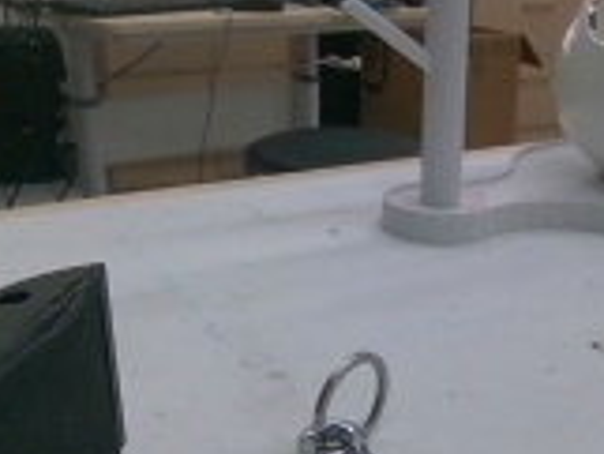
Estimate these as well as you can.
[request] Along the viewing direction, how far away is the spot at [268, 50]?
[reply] Its depth is about 2084 mm.
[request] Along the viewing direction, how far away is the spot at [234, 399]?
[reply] Its depth is about 256 mm.
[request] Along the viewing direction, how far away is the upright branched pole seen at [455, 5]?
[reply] Its depth is about 369 mm.
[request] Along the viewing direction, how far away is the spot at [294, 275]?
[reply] Its depth is about 350 mm.
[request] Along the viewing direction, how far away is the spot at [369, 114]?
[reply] Its depth is about 2576 mm.
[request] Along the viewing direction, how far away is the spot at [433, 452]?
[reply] Its depth is about 225 mm.
